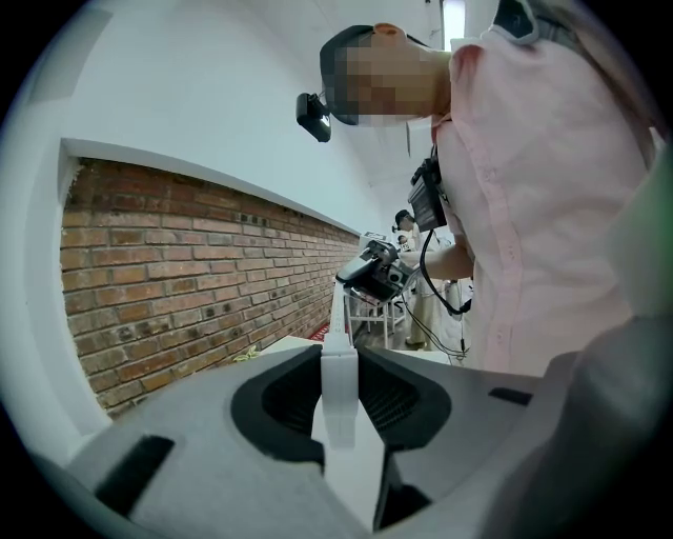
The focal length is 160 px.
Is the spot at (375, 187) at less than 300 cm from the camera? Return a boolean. false
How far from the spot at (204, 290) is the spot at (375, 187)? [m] That's roughly 4.09 m.
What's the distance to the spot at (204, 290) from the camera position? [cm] 50 cm.
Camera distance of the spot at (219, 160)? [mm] Roughly 426 mm.
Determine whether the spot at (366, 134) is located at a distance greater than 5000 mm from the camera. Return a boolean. false
